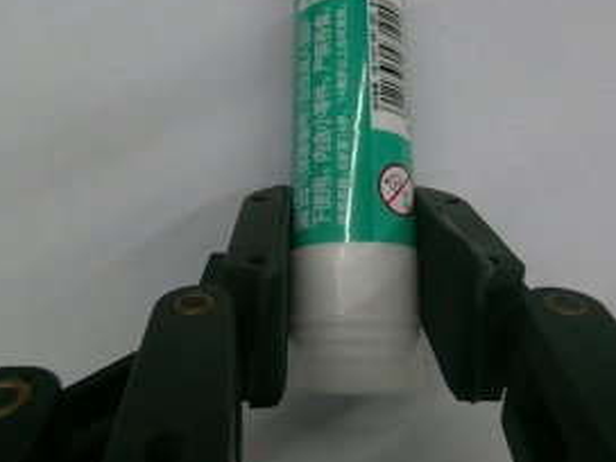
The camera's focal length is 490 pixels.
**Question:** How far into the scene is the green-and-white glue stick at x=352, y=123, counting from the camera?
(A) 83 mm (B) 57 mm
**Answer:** A

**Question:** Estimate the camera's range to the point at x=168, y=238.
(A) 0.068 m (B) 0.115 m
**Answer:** B

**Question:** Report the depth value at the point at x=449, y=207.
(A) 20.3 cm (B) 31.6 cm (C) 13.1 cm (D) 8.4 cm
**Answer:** D

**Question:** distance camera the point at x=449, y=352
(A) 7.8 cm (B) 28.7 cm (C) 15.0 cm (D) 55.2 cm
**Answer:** A

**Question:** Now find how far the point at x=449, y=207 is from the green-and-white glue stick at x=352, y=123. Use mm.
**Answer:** 22 mm.

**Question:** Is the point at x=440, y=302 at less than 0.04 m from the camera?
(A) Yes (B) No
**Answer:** B

